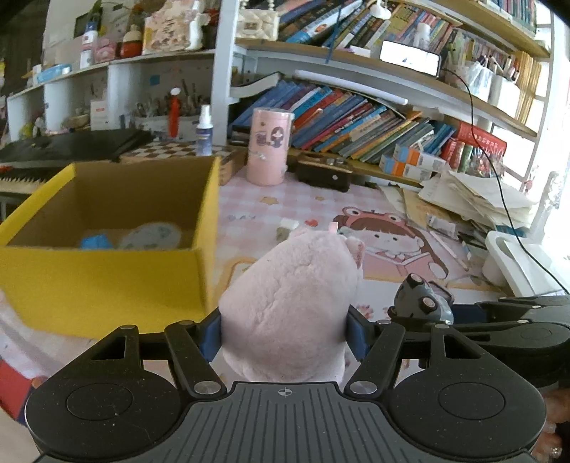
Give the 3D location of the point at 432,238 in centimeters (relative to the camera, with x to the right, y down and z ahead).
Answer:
(29.6, -1.4, 48.3)

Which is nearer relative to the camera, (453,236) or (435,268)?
(435,268)

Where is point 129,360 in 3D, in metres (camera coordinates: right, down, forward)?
(-0.048, 0.035, 0.065)

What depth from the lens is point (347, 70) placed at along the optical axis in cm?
63.3

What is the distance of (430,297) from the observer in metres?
0.177

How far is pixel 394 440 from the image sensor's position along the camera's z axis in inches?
1.58

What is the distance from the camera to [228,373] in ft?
0.711

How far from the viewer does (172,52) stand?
50.3cm

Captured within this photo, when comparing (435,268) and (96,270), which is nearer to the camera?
(96,270)

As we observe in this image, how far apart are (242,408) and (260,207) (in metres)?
0.442

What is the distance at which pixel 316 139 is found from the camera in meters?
0.690

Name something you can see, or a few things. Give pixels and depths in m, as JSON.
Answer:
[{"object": "truck", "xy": [422, 303], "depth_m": 0.177}, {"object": "open yellow cardboard box", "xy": [107, 256], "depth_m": 0.156}, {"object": "pink plush bear", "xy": [296, 285], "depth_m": 0.121}]

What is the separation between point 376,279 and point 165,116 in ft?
2.596

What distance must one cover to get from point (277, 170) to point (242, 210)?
0.479 feet

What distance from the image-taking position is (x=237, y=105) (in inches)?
26.16

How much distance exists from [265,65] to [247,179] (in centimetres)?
47.6

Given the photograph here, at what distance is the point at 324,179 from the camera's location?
58.9 centimetres

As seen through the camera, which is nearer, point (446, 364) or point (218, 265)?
point (446, 364)
